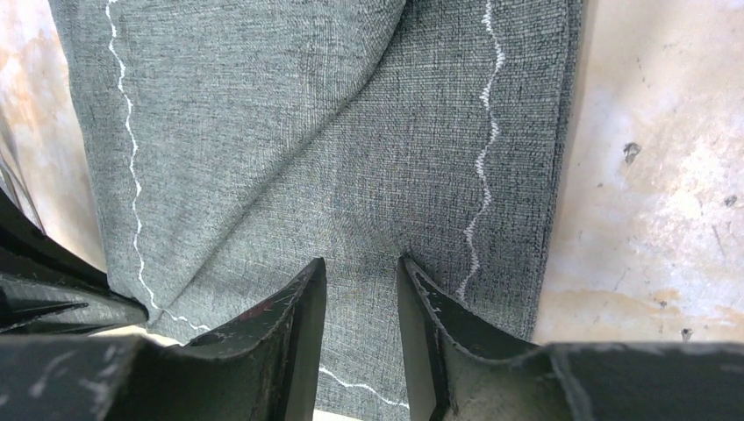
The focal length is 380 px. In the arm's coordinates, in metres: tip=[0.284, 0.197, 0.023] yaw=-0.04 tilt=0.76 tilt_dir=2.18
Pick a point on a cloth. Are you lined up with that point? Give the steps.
Cloth: at (311, 129)
Going straight down, the gripper lands at: (370, 259)
Offset right in the image ≈ -0.022 m
Offset up in the image ≈ 0.051 m
Image right, in the arm's axes = (cos(yaw), sin(yaw)) = (cos(-0.04), sin(-0.04)) = (0.999, -0.040)
Image up, in the arm's axes = (-sin(yaw), cos(yaw)) = (0.040, 0.999)
Move = offset right × image right + offset up × image up = -0.022 × (0.999, -0.040) + 0.051 × (0.040, 0.999) = (-0.020, 0.052) m
Goal = tip + move = (0.284, 0.197) + (-0.020, 0.052) = (0.264, 0.249) m
Length of the move = √((-0.020)² + 0.052²) = 0.056 m
Lined up (within 0.02 m)? 0.056 ≥ 0.02, so no
